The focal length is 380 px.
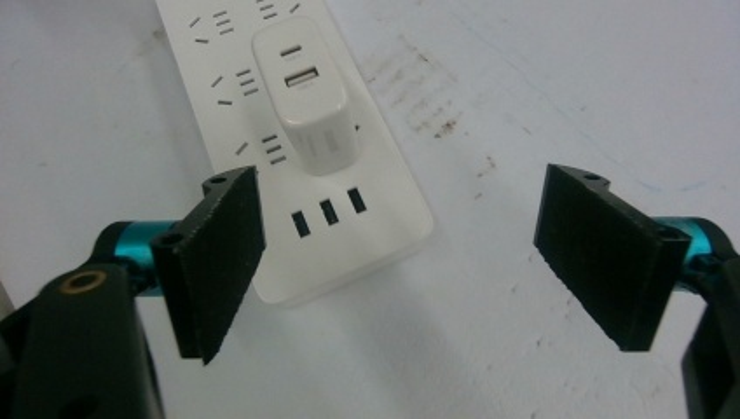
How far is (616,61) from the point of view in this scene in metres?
0.236

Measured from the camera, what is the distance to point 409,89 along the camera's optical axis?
229 millimetres

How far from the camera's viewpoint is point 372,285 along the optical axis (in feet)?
0.640

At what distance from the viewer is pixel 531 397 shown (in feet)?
0.590

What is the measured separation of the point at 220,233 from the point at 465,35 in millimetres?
217

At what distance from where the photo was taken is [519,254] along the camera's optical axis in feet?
0.656

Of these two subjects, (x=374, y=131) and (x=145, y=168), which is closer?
(x=374, y=131)

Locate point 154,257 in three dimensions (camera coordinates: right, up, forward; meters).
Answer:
(-0.039, -0.009, 0.069)

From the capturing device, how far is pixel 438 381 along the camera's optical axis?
7.16 inches

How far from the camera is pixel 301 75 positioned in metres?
0.143

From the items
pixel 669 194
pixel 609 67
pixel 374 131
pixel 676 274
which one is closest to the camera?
pixel 676 274

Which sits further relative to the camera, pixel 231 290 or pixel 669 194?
pixel 669 194

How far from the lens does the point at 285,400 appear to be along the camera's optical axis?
0.179 metres

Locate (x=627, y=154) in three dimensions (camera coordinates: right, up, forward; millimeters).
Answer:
(149, 31, 217)

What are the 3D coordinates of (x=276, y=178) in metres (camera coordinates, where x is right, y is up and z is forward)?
(-0.044, 0.014, 0.181)

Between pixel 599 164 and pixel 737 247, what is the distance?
81 millimetres

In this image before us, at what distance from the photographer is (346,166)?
0.182m

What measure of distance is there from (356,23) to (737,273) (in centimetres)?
23.1

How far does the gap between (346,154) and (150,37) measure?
0.558ft

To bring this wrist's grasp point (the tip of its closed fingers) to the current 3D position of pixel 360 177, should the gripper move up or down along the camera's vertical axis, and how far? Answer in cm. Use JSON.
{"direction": "up", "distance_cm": 2.2}

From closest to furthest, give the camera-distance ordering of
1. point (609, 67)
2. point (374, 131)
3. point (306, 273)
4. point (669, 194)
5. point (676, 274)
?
point (676, 274) < point (306, 273) < point (374, 131) < point (669, 194) < point (609, 67)

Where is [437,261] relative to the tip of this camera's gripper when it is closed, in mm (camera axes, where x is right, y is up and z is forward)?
(27, -21, 87)

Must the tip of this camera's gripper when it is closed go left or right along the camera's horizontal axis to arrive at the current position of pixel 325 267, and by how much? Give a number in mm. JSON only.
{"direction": "left", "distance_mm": 28}

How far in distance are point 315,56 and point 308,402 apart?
0.154 m

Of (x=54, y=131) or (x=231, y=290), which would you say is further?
(x=54, y=131)

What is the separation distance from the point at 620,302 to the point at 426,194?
135 mm

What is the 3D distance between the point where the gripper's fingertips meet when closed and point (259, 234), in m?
0.041
